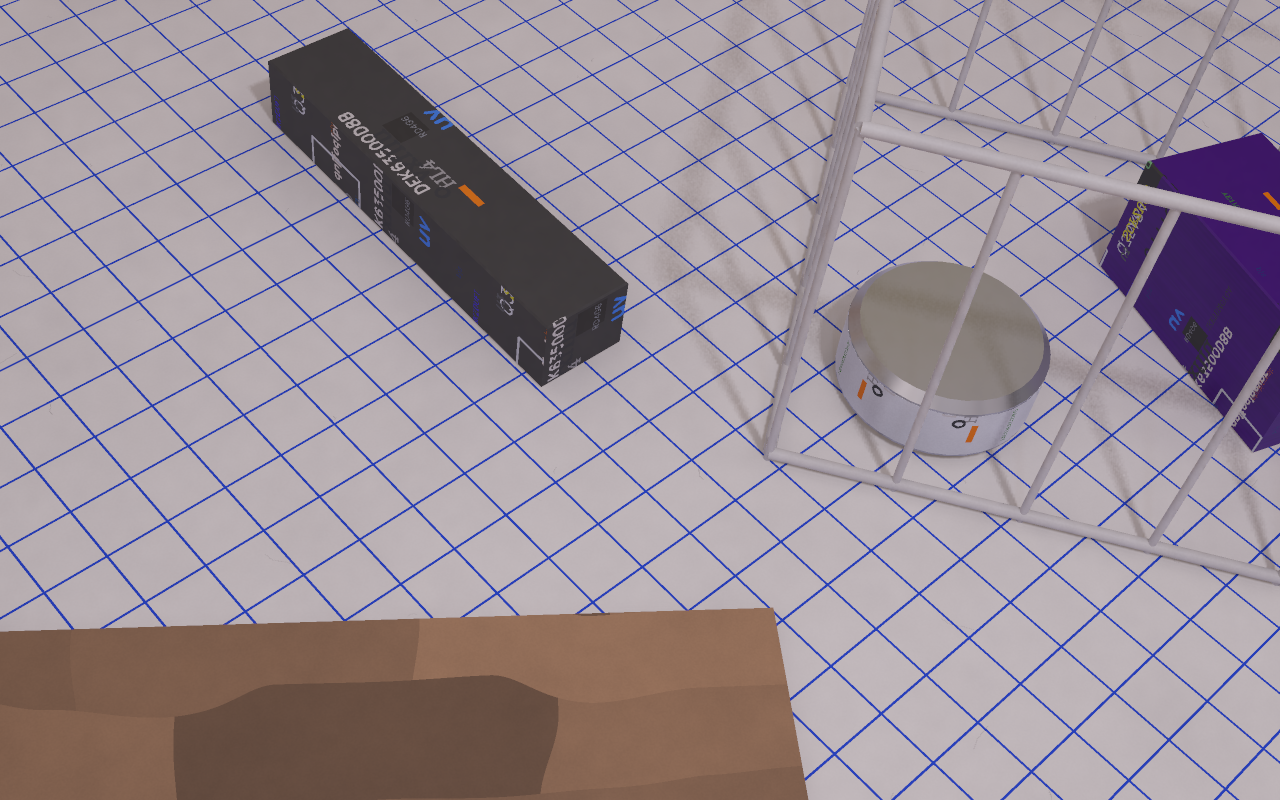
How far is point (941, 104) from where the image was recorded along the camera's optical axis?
32.16 inches

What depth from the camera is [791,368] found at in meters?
0.616

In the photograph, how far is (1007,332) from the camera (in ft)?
2.204

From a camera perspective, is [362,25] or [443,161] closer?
[443,161]

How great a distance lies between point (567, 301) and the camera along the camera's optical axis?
0.652 metres

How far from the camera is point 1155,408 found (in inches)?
27.64

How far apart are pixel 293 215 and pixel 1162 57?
46.5 centimetres

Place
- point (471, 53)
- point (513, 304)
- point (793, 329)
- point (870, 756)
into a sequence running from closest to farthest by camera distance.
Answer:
point (870, 756) → point (513, 304) → point (793, 329) → point (471, 53)

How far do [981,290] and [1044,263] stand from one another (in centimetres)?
8.0

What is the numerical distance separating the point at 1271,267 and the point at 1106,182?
18.8 centimetres

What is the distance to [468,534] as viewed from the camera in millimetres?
621

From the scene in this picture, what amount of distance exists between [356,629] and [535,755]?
0.265 ft

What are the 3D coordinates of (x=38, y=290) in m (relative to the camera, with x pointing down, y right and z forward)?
(-0.045, -0.249, 0.673)

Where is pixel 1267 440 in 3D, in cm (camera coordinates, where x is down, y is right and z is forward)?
(1.7, 26.5, 68.8)

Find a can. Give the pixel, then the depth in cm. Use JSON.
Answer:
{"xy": [911, 343], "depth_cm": 66.2}

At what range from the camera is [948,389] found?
648mm

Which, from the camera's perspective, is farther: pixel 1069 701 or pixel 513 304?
pixel 513 304

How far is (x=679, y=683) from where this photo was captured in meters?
0.586
